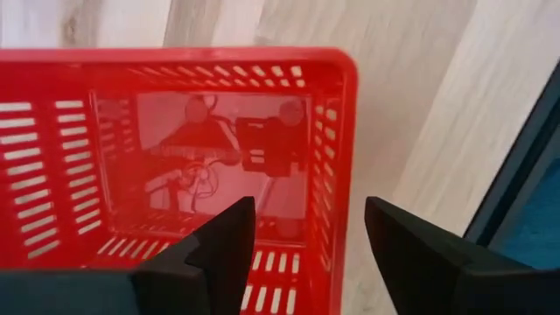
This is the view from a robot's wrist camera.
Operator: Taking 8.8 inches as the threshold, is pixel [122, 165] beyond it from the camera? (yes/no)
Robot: No
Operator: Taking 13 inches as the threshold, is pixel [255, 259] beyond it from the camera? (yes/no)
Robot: No
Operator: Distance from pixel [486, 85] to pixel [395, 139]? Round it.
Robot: 2 inches
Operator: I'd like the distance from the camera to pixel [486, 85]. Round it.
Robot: 5 inches
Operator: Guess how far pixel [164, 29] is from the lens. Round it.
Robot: 6 inches
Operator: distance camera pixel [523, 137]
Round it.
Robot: 6 inches
